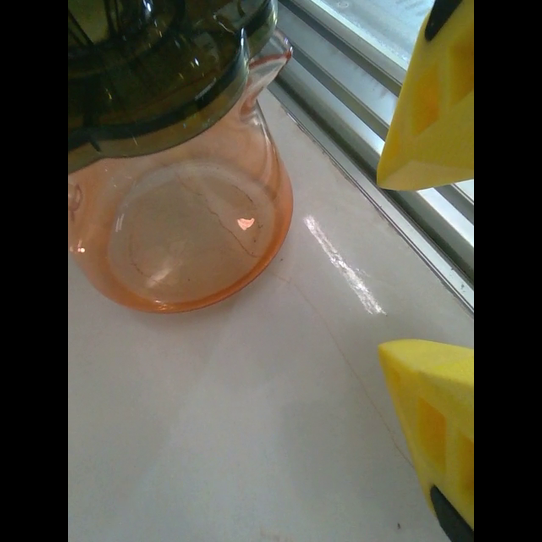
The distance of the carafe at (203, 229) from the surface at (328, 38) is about 178 mm.
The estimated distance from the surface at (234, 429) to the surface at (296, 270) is 71 mm.
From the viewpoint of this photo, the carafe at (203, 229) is 164 mm away.
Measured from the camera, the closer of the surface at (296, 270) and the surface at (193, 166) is the surface at (296, 270).
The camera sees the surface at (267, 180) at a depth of 173 mm.
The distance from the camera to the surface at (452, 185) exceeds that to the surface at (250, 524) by 55 mm.
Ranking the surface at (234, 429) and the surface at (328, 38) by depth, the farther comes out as the surface at (328, 38).
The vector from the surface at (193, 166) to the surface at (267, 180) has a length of 40 mm.
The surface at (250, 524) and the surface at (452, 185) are 170 mm apart.
